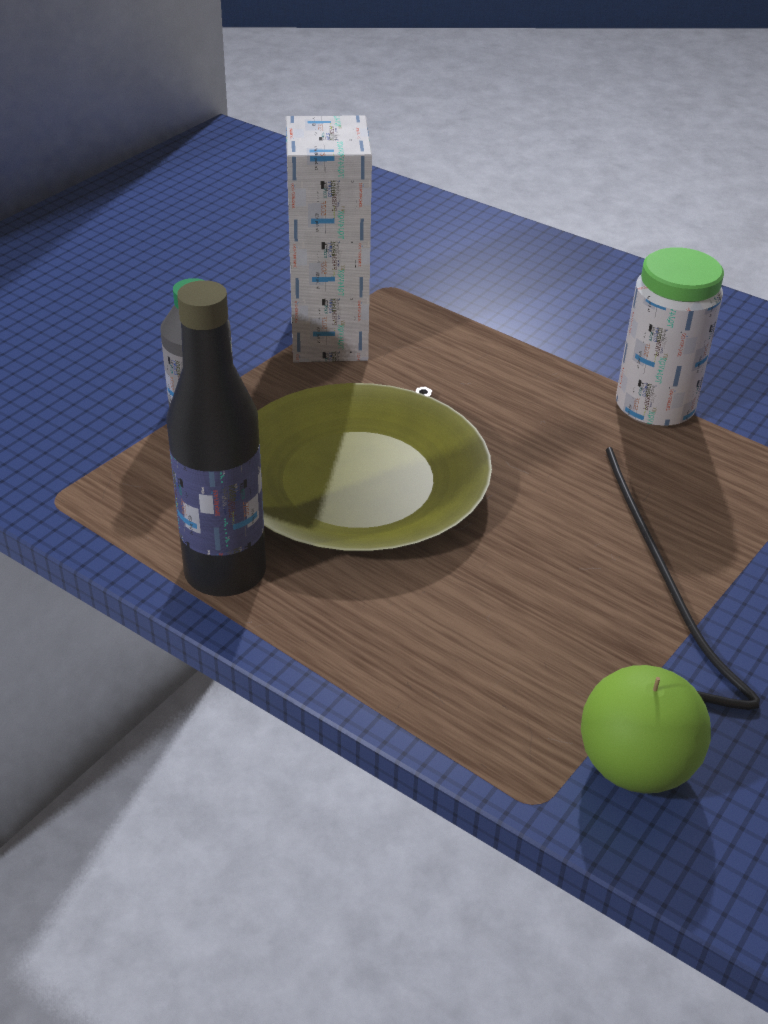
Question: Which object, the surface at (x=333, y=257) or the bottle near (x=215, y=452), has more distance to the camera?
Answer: the surface at (x=333, y=257)

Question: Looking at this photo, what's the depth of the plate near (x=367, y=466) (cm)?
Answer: approx. 99.0 cm

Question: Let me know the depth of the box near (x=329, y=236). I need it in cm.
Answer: approx. 102.5 cm

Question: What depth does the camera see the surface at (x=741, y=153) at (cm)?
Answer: approx. 351.6 cm

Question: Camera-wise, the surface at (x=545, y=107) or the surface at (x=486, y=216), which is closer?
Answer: the surface at (x=486, y=216)

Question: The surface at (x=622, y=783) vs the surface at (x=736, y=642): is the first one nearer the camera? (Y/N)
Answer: Y

